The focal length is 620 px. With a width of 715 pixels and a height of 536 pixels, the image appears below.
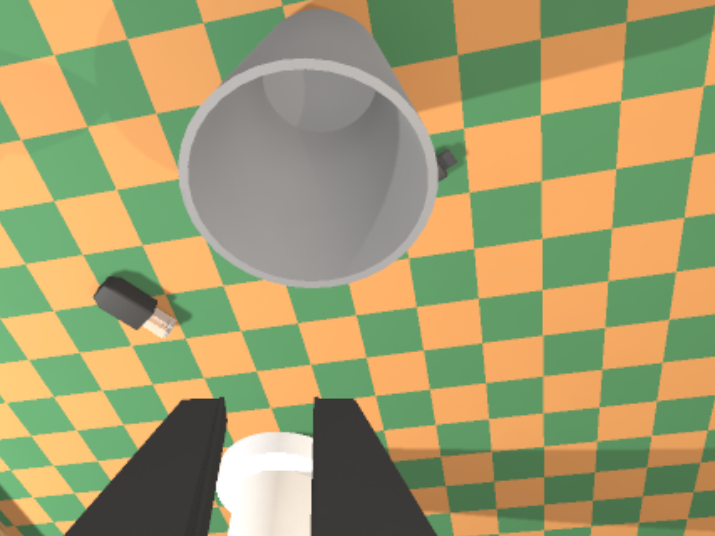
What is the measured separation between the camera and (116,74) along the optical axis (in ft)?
0.88

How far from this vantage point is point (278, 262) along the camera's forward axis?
0.22 metres

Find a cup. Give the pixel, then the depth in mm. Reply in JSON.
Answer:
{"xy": [310, 158], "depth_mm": 267}

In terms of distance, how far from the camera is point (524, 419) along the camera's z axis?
41.0 centimetres

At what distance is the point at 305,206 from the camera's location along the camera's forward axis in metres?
0.24

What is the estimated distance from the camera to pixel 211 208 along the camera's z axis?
206mm

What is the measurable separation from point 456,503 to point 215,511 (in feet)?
0.60

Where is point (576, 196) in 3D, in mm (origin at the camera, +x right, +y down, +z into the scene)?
(108, -35, 309)

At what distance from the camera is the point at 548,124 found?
0.29 metres

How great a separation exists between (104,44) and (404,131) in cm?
14.1

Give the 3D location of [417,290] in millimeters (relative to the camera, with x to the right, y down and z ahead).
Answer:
(33, 12, 344)

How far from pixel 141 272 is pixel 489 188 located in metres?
0.19

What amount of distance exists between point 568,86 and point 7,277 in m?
0.31

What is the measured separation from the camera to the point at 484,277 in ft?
1.11

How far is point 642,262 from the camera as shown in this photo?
1.095 feet

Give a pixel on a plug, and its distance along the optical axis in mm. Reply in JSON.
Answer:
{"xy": [133, 307], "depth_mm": 334}
